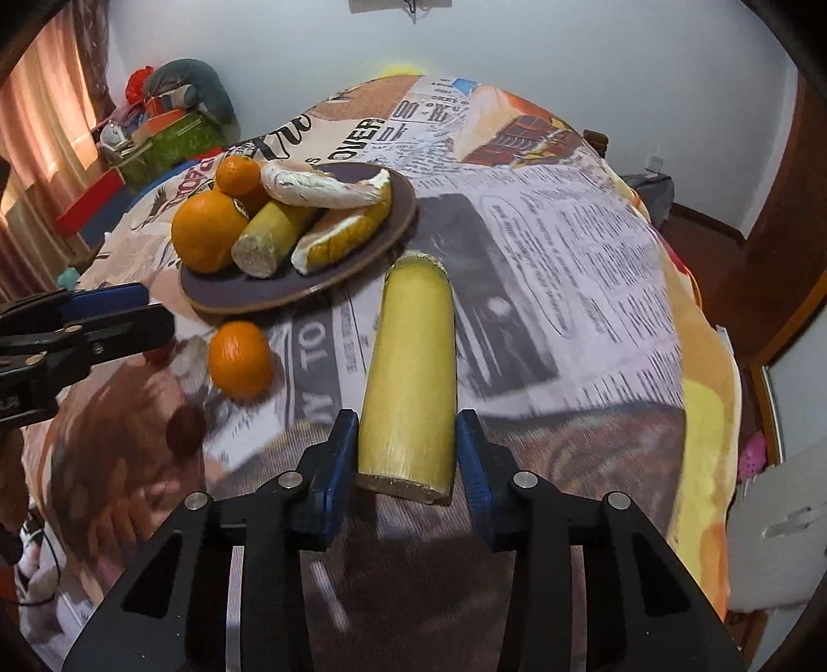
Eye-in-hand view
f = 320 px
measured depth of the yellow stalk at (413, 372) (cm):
12.3
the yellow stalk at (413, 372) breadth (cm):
3.6
